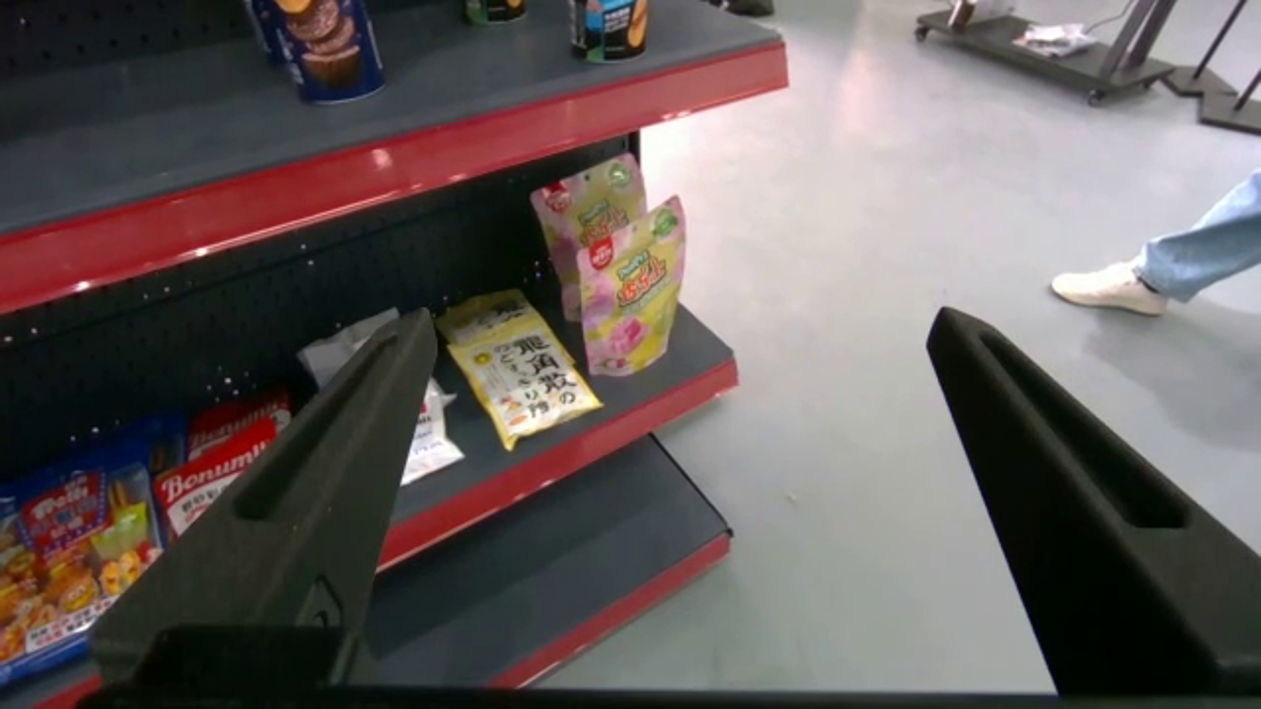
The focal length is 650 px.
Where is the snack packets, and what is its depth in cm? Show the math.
Position in the image: (517, 365)
Edges: (480, 401), (566, 352)
Size in the image = √((566 - 480)² + (401 - 352)²) = 99 px
True size ≈ 12.8 cm
Depth = focal length × true size / size in the image = 650 × 12.8 / 99 = 84.0 cm
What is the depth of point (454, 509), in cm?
73.2
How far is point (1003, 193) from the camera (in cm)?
204.3
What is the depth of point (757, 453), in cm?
137.3
